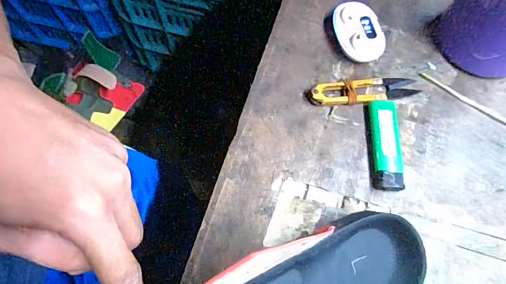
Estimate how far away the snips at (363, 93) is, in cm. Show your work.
Opposite edges: (307, 99), (420, 90)
Actual size ~ 10.3 cm
Size in pixels = sqrt((420 - 307)**2 + (99 - 90)**2) = 113 px
Focal length ~ 330 px
Depth = focal length * actual size / size in pixels = 330 * 10.3 / 113 = 30.1 cm
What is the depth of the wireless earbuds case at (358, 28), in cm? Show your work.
Opposite edges: (358, 1), (358, 63)
Actual size ~ 5.8 cm
Size in pixels = 63 - 1 = 62 px
Depth = focal length * actual size / size in pixels = 330 * 5.8 / 62 = 30.9 cm
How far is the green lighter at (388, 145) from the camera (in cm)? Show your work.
Opposite edges: (382, 100), (388, 191)
Actual size ~ 7.9 cm
Size in pixels = sqrt((388 - 382)**2 + (191 - 100)**2) = 91 px
Depth = focal length * actual size / size in pixels = 330 * 7.9 / 91 = 28.6 cm
